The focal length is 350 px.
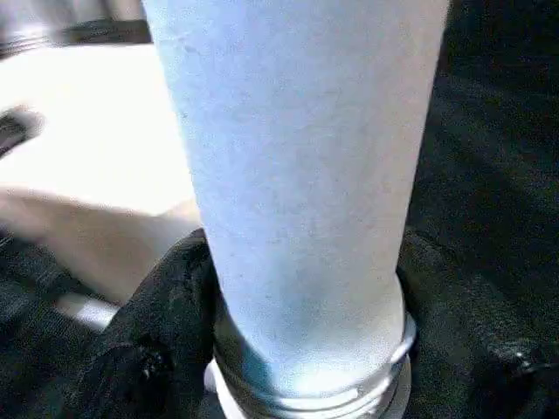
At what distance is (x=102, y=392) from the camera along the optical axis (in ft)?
0.180

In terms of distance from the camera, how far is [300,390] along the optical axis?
7.7cm

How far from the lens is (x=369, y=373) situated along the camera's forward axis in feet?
0.252

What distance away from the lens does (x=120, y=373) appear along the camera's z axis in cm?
5.7

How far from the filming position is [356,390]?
0.077 m

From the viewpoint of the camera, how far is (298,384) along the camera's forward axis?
0.077 meters

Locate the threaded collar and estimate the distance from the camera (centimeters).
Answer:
[305,397], 7.7 centimeters

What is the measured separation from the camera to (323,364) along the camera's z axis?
74mm
